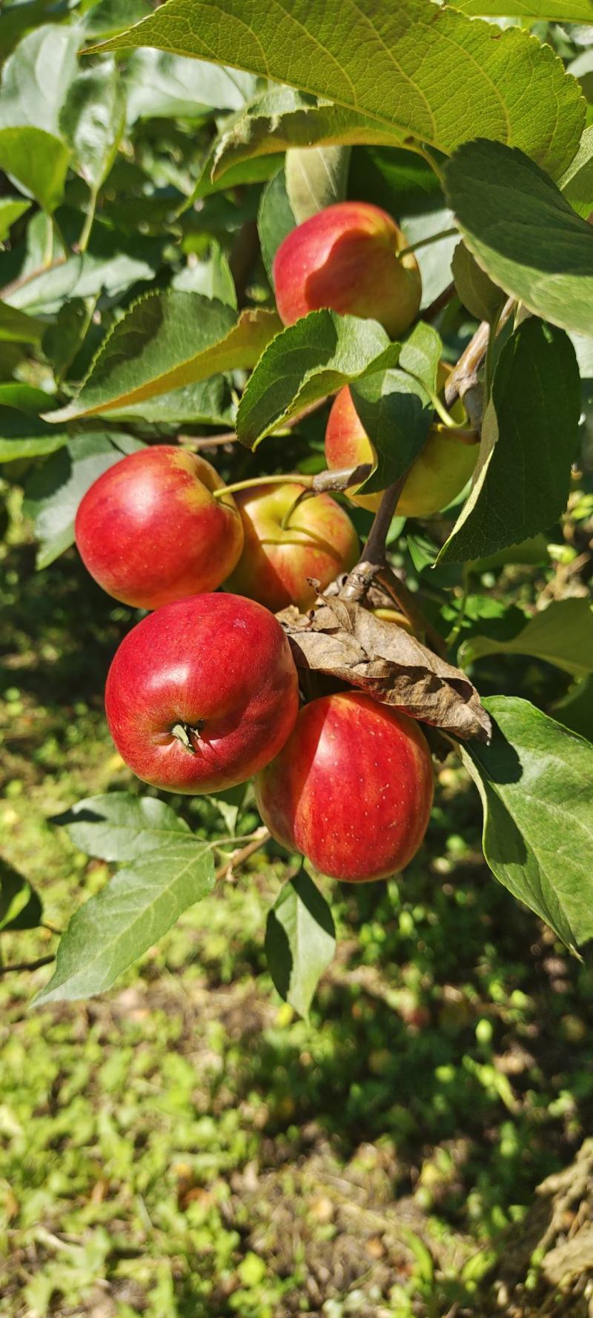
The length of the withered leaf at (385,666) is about 0.079 metres.
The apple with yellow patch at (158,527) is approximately 0.061 metres in width.
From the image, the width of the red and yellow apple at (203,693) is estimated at 0.070 metres.
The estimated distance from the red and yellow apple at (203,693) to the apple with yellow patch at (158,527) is 0.073 metres.
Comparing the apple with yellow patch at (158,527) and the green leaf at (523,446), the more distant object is the apple with yellow patch.
